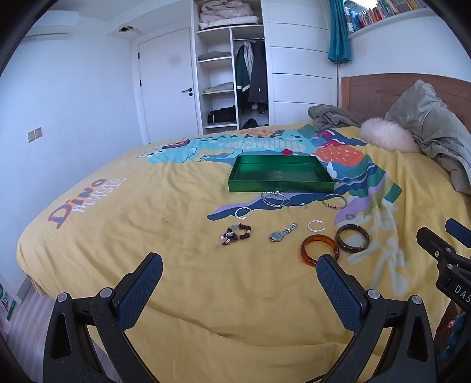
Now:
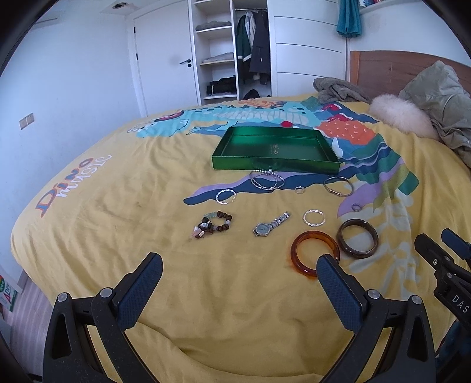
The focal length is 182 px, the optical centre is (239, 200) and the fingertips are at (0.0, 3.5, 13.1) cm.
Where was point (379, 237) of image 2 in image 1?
[370, 236]
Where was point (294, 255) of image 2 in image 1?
[304, 253]
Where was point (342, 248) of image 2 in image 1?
[340, 246]
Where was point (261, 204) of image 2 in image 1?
[273, 217]
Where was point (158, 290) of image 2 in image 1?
[194, 288]
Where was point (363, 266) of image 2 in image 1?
[359, 258]
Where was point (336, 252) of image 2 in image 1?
[336, 249]
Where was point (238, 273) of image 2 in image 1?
[261, 270]
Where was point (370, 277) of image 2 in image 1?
[365, 267]
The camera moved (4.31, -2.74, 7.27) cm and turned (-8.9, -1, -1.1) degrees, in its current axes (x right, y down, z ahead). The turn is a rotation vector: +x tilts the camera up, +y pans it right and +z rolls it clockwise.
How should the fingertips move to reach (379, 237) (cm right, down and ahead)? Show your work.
In image 1: (370, 236)
Lens distortion: too large to triangulate
Depth by eye ≈ 23.3 cm
Right of the camera ≈ 23.5 cm
Down from the camera ≈ 6.1 cm
Offset = (right, down, depth) - fingertips = (23.5, 6.1, 23.3) - (0.0, 3.5, 13.1) = (23.5, 2.6, 10.2) cm
Between the fingers? no
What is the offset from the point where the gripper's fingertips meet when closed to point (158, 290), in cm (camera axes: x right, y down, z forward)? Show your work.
In image 1: (194, 288)
Lens distortion: too large to triangulate
Depth by eye ≈ 21.5 cm
Right of the camera ≈ -11.4 cm
Down from the camera ≈ 12.6 cm
Offset = (right, down, depth) - fingertips = (-11.4, 12.6, 21.5) - (0.0, 3.5, 13.1) = (-11.4, 9.1, 8.4) cm
Between the fingers? no
